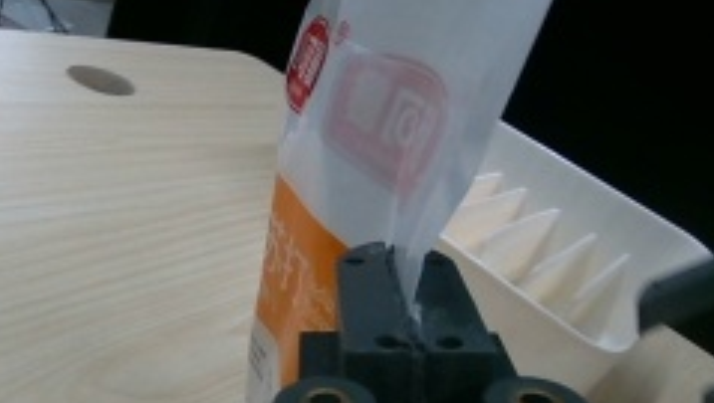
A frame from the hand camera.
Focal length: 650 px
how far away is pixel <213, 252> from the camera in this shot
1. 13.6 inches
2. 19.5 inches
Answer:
1
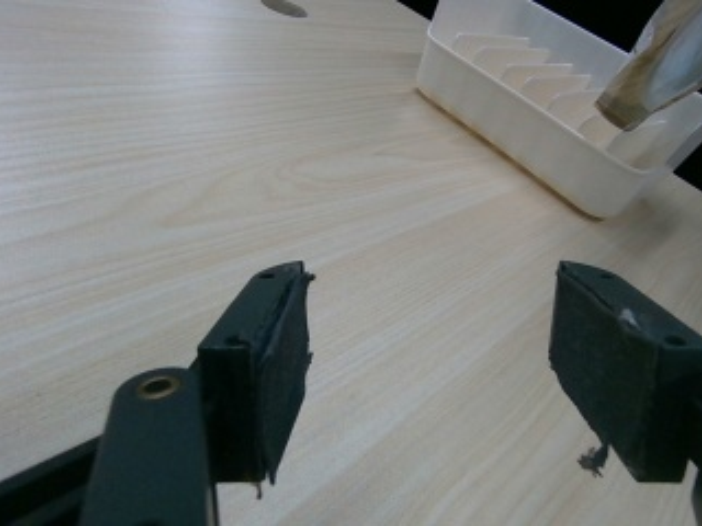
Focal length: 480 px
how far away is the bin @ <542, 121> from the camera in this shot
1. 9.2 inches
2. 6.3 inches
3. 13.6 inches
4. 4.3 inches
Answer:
3
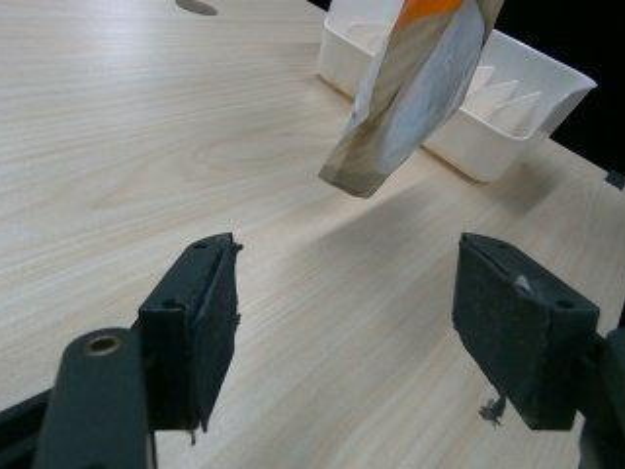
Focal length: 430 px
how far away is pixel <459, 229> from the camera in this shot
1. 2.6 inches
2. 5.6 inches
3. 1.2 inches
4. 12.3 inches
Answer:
4
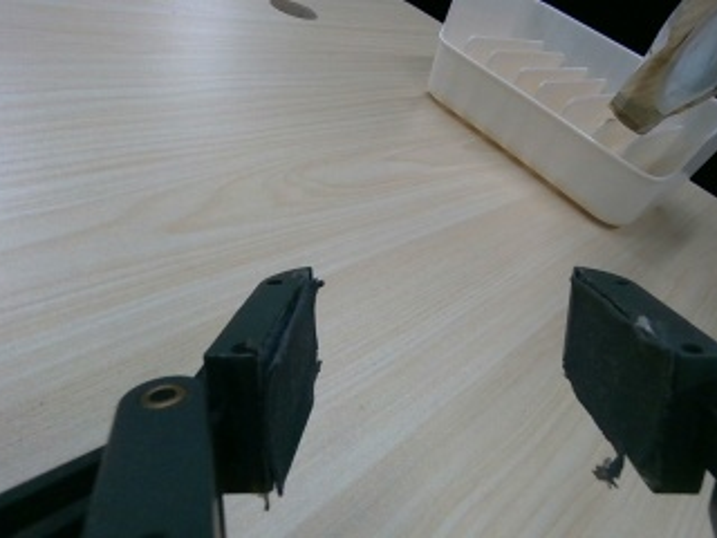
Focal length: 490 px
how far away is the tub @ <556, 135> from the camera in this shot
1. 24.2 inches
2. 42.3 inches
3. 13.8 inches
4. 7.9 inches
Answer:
3
